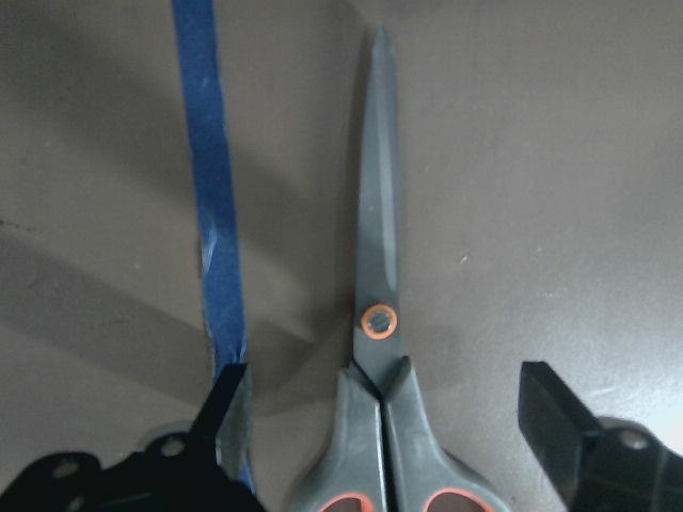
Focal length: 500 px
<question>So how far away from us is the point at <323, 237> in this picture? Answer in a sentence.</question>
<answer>Relative to the camera, the point at <323, 237> sits at a depth of 14.3 centimetres.</answer>
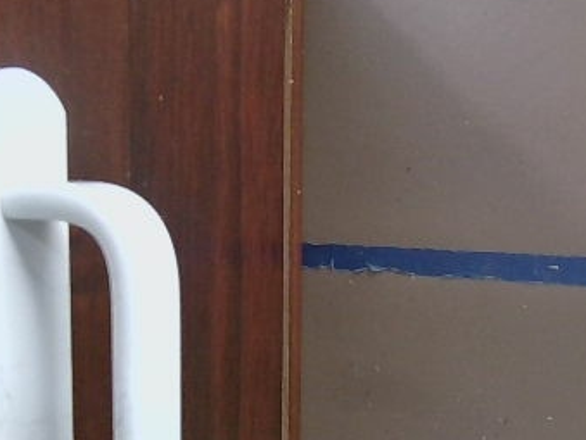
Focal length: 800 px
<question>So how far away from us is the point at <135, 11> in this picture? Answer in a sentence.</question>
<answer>Relative to the camera, the point at <135, 11> sits at a depth of 19.8 centimetres.</answer>
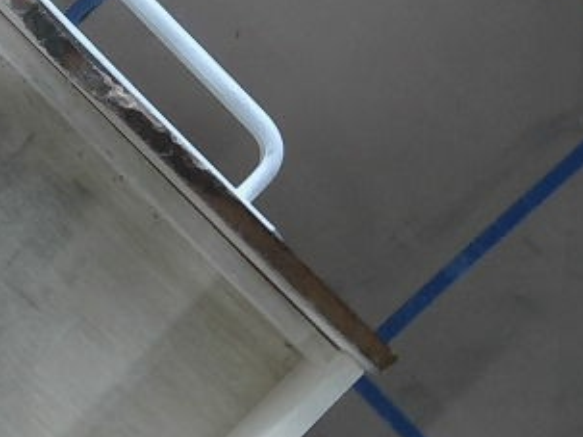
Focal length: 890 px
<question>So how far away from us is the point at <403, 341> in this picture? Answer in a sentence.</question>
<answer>Relative to the camera, the point at <403, 341> sits at a depth of 49.8 centimetres.</answer>
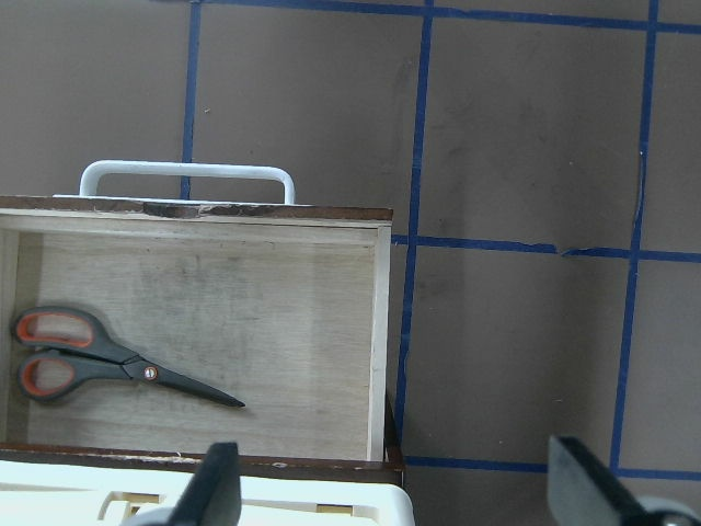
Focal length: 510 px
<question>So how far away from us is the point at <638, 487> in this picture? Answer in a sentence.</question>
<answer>Relative to the camera, the point at <638, 487> sits at a depth of 54.9 centimetres.</answer>
